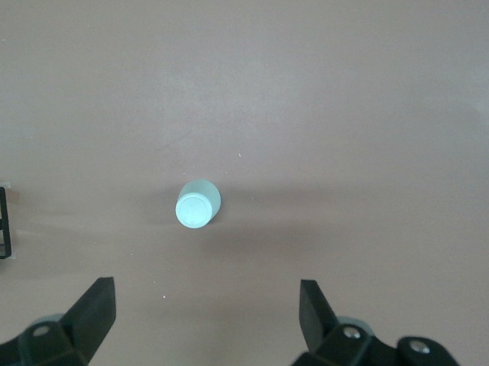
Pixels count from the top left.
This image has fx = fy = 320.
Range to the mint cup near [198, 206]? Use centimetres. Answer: 47.6 cm
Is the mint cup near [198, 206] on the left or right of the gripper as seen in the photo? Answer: left
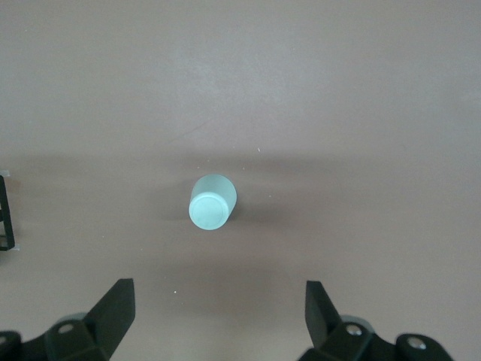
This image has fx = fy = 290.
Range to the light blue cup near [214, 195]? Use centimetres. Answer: 40.4 cm
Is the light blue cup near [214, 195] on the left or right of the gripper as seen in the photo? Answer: left
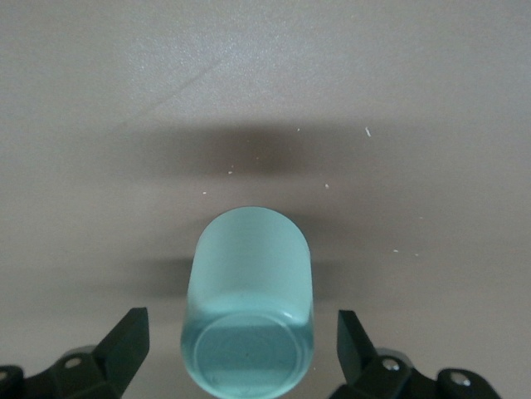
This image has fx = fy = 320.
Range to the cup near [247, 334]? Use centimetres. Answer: 12.4 cm
